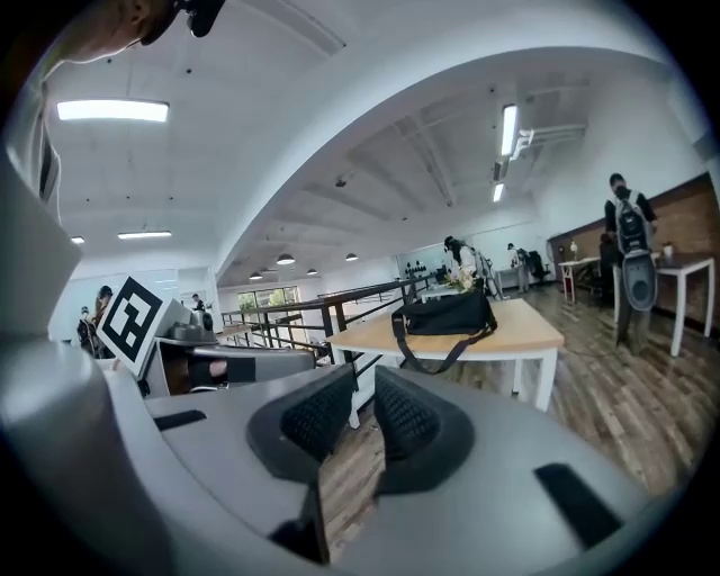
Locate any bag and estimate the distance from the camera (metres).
column 443, row 313, 0.76 metres
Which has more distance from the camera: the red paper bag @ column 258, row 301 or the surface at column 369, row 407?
not in view
